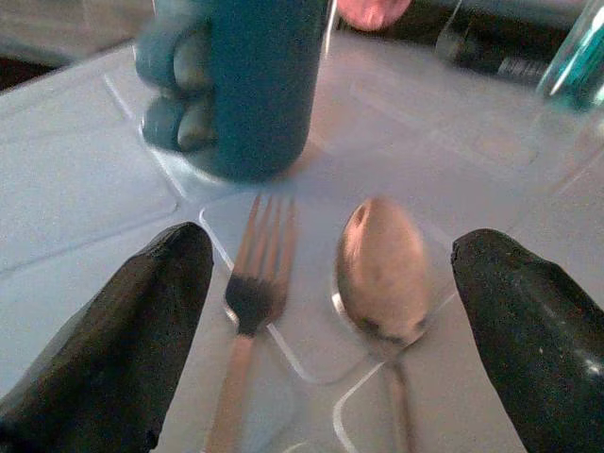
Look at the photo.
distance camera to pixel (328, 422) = 10.8 centimeters
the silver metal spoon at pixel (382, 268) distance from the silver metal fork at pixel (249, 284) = 5.0 centimeters
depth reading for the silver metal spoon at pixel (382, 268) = 14.3 centimeters
